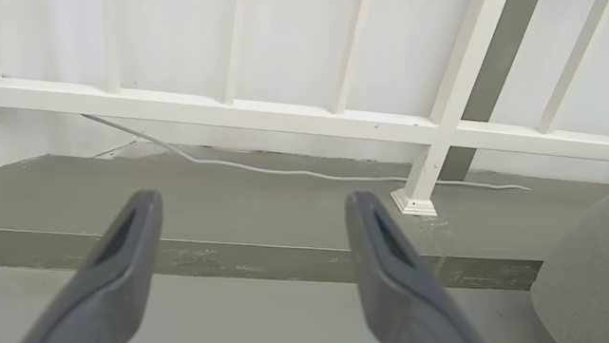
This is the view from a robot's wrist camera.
I'd like the distance from the camera to the spot at [476, 19]. Tell me briefly.

That's 767 millimetres.

Guess how far the spot at [119, 126] is from the lens. Tell me briefly.

It's 815 millimetres away.

distance camera the spot at [410, 191]
Tell me briefly.

It's roughly 925 millimetres from the lens.

Now find how far the spot at [528, 88] is from the spot at [410, 191]. Tell me briefly.

Somewhere around 393 millimetres.

How far off is the spot at [528, 88] from whoever took this picture? Tell me briefly.

Its depth is about 1087 millimetres.

If you measured straight from the spot at [184, 47] to the spot at [476, 19] with a ruler, what would you get? Tell me briefly.

About 535 millimetres apart.

Relative to the camera, is the spot at [529, 167] farther off than the spot at [225, 181]? Write 1 for yes and 0 for no.

1

2000 millimetres: is the spot at [184, 47] farther than that from the camera? Write 1 for yes and 0 for no.

0

